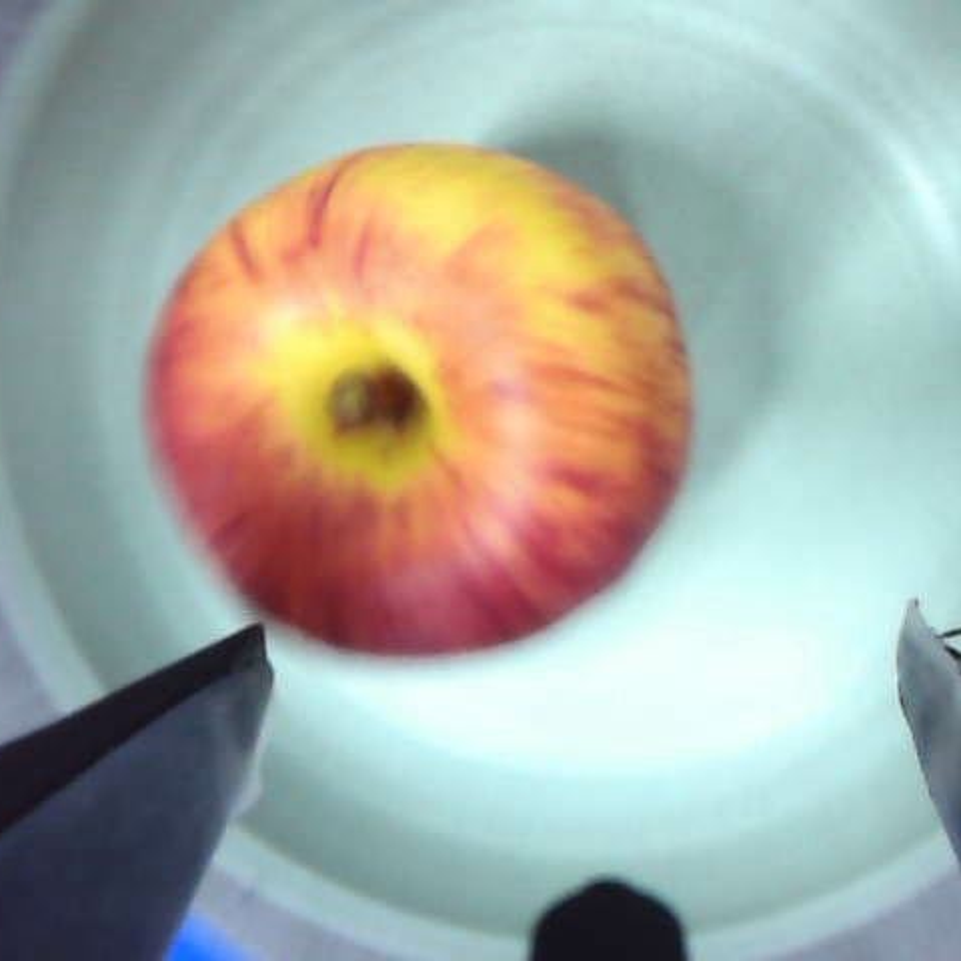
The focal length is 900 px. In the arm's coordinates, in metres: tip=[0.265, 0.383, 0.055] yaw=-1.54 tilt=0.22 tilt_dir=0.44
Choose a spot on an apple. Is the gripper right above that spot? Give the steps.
Apple: at (421, 369)
Going straight down, the gripper lands at: (611, 579)
Error right in the picture: about -0.017 m
Error up in the picture: about 0.043 m
Picture right, in the arm's axes = (cos(yaw), sin(yaw)) = (cos(-1.54), sin(-1.54)) = (0.031, -1.000)
Picture up, in the arm's axes = (-sin(yaw), cos(yaw)) = (1.000, 0.031)
Move = error right * picture right + error up * picture up = -0.017 * (0.031, -1.000) + 0.043 * (1.000, 0.031) = (0.042, 0.018) m
New position = tip + move = (0.265, 0.383) + (0.042, 0.018) = (0.307, 0.401) m
Length of the move = sqrt(0.042^2 + 0.018^2) = 0.046 m
Lined up (within 0.02 m)? 0.046 >= 0.02, so no
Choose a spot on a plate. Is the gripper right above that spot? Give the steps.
Plate: at (905, 205)
Going straight down, the gripper lands at: (611, 579)
Error right in the picture: about 0.048 m
Error up in the picture: about 0.068 m
Picture right, in the arm's axes = (cos(yaw), sin(yaw)) = (cos(-1.54), sin(-1.54)) = (0.031, -1.000)
Picture up, in the arm's axes = (-sin(yaw), cos(yaw)) = (1.000, 0.031)
Move = error right * picture right + error up * picture up = 0.048 * (0.031, -1.000) + 0.068 * (1.000, 0.031) = (0.069, -0.046) m
New position = tip + move = (0.265, 0.383) + (0.069, -0.046) = (0.334, 0.337) m
Length of the move = sqrt(0.069^2 + (-0.046)^2) = 0.083 m
Lined up (within 0.02 m)? 0.083 >= 0.02, so no
